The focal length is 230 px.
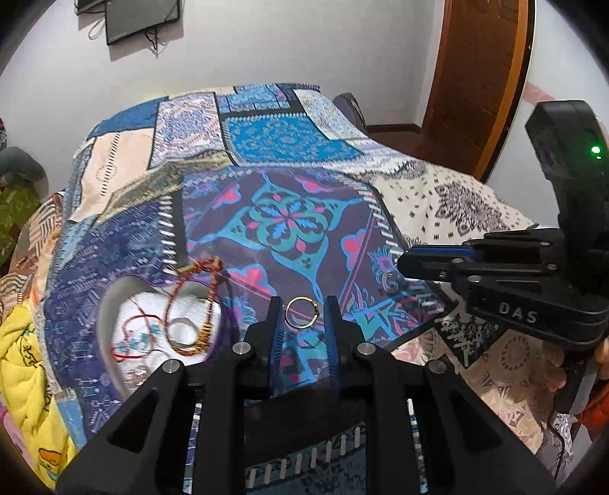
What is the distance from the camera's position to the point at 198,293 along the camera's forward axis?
143 millimetres

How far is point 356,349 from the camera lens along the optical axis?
78 millimetres

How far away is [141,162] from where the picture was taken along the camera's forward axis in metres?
0.378

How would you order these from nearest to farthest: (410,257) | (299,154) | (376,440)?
(376,440) → (410,257) → (299,154)

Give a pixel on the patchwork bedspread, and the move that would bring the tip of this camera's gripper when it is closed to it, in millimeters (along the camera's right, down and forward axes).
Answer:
(281, 221), offset (-21, -56, 74)

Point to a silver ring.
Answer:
[181, 330]

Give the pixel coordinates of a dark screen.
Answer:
(142, 16)

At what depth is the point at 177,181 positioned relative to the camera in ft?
0.795

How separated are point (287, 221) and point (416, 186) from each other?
18.2cm

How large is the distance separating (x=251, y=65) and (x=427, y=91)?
149.4cm

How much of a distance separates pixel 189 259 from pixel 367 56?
1735mm

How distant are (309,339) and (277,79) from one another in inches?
56.80

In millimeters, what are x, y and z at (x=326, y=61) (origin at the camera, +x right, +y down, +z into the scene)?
(130, -1162, 1136)

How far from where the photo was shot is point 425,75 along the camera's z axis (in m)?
1.424

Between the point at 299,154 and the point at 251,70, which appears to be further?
the point at 251,70

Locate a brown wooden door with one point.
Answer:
(479, 76)

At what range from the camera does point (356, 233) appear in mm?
212

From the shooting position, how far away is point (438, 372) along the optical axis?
0.061 meters

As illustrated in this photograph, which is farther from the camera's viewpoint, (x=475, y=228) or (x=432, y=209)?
(x=432, y=209)

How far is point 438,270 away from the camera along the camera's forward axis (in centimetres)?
12.8

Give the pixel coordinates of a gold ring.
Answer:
(302,312)

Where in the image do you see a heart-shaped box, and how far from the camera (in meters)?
(110, 300), 0.123 meters

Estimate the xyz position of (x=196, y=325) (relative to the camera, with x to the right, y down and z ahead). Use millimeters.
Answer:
(-69, 50, 131)
